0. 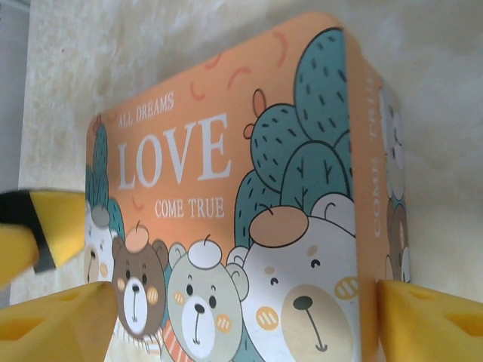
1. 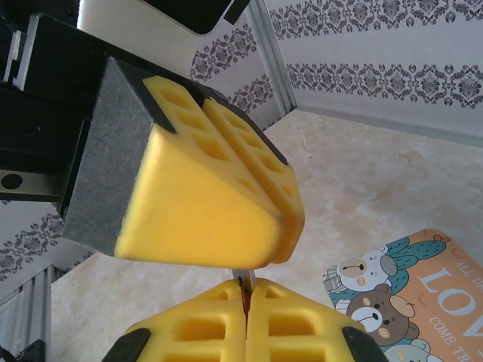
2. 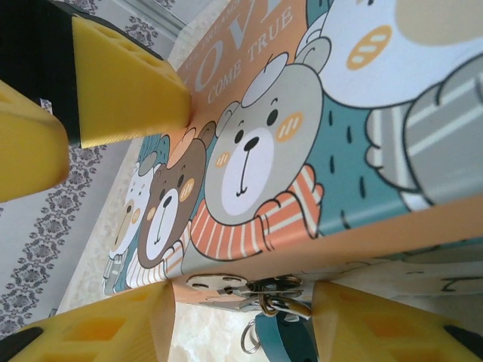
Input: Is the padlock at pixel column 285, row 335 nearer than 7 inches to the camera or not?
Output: Yes
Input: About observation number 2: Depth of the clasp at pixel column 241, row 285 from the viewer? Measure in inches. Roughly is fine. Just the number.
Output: 3
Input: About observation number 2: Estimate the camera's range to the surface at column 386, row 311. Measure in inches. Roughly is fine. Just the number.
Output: 3
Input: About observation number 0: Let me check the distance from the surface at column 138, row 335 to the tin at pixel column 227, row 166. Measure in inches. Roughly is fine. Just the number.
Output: 4
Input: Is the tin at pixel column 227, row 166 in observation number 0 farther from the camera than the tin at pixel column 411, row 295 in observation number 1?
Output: No
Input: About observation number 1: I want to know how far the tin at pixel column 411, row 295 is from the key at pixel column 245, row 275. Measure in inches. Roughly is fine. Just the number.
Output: 9
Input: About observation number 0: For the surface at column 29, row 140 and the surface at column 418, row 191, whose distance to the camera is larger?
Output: surface at column 29, row 140
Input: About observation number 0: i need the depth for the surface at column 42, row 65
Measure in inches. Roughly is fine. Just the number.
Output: 20
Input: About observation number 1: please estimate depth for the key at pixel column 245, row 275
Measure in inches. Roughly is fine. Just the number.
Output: 3
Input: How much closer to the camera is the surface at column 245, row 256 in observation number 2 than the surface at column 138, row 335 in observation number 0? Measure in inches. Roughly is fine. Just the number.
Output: 3
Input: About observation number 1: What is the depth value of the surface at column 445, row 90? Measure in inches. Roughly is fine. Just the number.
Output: 19
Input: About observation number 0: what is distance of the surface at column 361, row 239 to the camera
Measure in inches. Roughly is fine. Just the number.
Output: 3
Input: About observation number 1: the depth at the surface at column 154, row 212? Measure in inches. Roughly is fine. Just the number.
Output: 3
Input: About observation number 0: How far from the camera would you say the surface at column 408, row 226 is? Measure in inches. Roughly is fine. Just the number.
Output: 5
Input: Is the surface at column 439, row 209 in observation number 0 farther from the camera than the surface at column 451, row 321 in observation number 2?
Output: Yes
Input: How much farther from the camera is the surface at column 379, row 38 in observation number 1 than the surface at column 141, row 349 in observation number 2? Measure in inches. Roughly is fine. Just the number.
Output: 18
